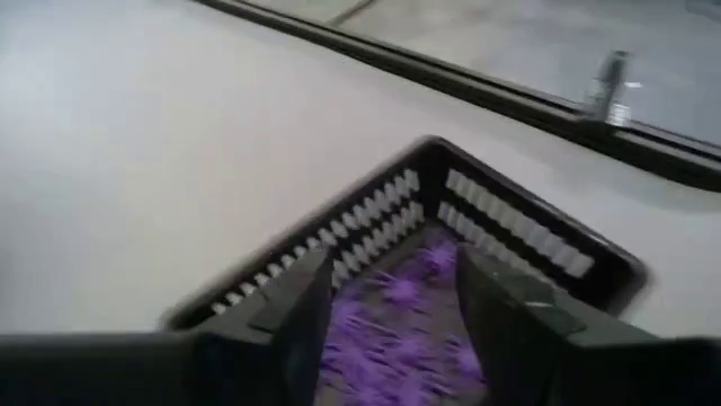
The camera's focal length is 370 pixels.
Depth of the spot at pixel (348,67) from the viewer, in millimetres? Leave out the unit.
344
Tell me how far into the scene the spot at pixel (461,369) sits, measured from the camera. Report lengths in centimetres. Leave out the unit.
16.6
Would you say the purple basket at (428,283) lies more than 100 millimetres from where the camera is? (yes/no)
Yes
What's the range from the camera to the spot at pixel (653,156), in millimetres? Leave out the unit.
230
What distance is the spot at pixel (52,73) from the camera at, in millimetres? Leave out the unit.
395
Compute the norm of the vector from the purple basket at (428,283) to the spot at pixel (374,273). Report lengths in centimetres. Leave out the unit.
3.0
